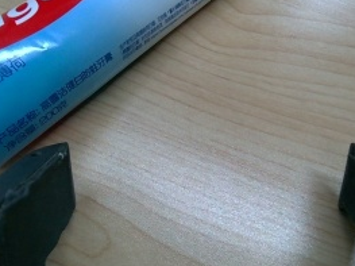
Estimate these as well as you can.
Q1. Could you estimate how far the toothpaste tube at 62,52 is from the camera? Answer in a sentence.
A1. The z-distance from the camera to the toothpaste tube at 62,52 is 9.4 cm.

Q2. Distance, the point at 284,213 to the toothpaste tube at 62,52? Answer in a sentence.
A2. Measured in 3D, the distance from the point at 284,213 to the toothpaste tube at 62,52 is 9.0 cm.

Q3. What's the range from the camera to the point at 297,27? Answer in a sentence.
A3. The z-distance from the camera to the point at 297,27 is 13.8 cm.

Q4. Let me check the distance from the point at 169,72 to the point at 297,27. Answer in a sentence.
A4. The point at 169,72 and the point at 297,27 are 6.5 cm apart.

